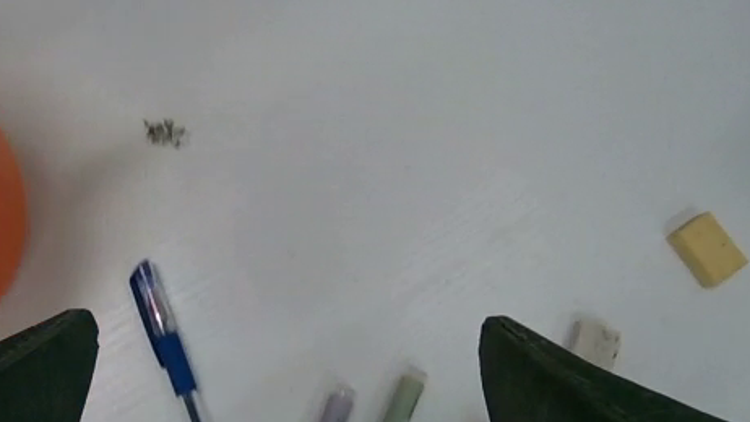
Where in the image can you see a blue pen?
(184, 398)
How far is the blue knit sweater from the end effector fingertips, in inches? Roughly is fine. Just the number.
no blue knit sweater visible
